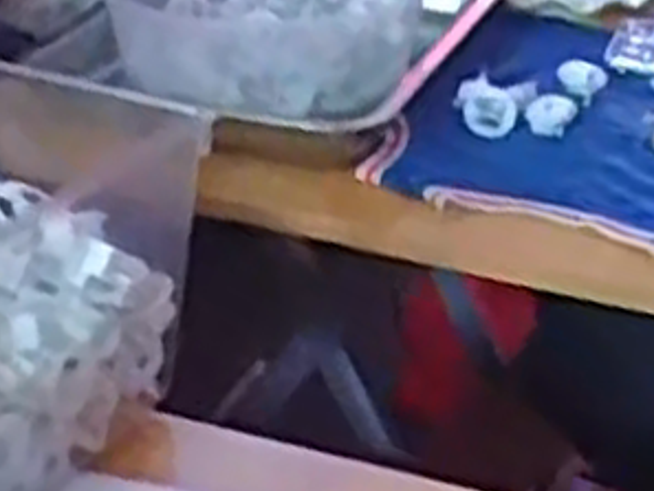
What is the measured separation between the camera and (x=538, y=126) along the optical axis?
1.092m

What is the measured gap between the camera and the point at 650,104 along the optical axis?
113.4 centimetres

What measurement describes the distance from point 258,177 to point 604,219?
0.223 metres

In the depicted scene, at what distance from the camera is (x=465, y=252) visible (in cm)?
96.5

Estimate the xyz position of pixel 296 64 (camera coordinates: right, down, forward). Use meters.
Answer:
(-0.022, -0.128, 1.092)

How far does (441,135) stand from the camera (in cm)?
107.2

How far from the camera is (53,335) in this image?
2.245 ft

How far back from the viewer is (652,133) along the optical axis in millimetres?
1099

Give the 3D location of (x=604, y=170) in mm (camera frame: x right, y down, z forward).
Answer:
(186, -50, 1043)

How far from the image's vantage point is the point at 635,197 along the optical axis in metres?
1.020

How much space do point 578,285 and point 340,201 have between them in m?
0.166

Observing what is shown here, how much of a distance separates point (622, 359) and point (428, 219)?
0.824 ft

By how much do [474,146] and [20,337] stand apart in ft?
1.519

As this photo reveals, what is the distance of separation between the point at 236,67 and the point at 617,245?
30.6 centimetres

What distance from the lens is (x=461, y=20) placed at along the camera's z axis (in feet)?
4.101

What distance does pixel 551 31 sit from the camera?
4.138 feet

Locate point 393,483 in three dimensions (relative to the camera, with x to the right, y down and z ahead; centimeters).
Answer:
(3.2, 11.4, 74.5)
